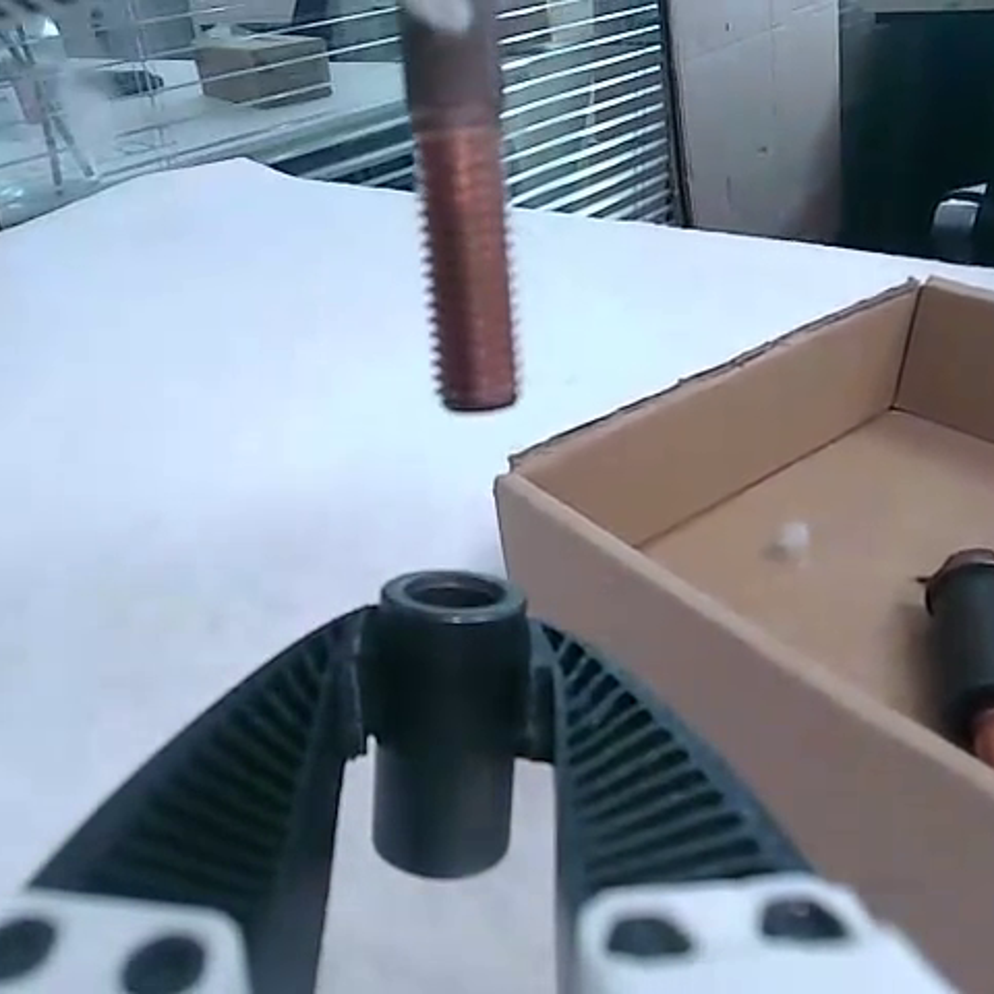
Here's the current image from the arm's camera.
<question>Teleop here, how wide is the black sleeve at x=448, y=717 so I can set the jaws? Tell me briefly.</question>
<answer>Around 2.1 cm, I'd say.</answer>
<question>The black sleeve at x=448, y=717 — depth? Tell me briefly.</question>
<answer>That's 11.6 cm.</answer>
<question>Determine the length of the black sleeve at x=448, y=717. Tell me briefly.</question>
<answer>3.9 cm.</answer>
